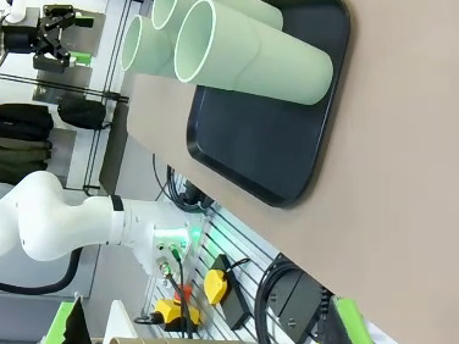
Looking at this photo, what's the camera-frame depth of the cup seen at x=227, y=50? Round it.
40 centimeters
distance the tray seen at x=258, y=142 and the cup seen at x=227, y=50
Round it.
21 centimeters
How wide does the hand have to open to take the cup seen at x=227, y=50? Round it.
7 centimeters
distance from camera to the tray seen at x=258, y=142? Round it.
58 centimeters
